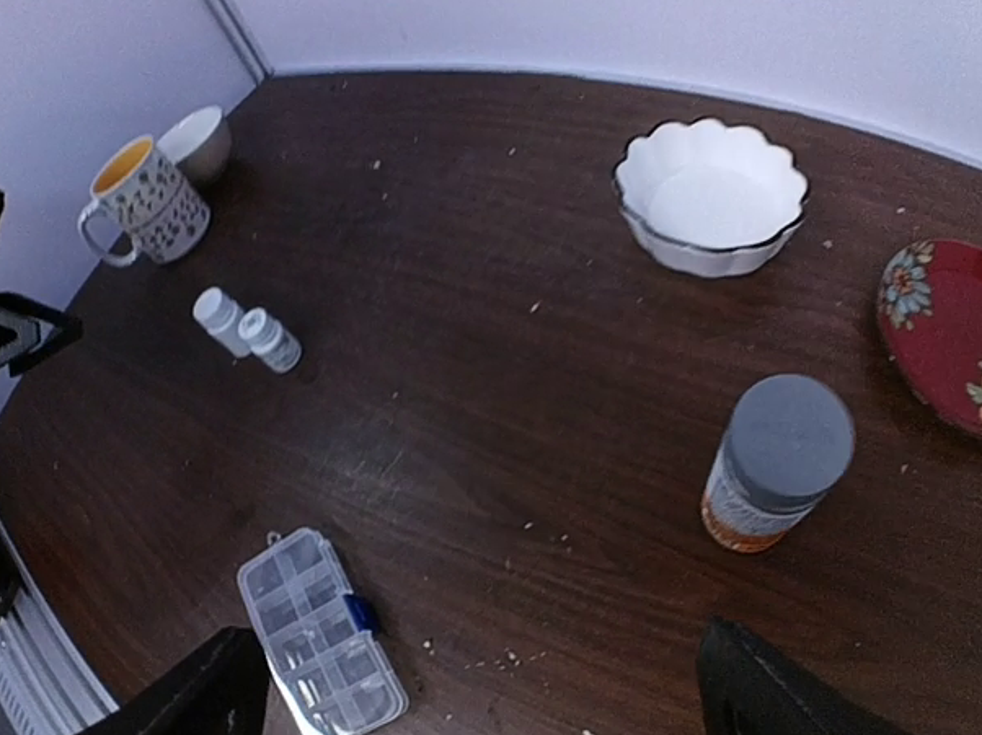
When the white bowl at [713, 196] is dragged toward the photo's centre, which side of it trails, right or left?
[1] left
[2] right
2
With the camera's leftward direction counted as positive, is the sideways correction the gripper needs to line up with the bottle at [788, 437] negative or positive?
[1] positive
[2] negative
2
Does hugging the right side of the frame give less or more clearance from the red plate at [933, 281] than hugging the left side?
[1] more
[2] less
2
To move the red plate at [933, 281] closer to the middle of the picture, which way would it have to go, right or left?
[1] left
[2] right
1
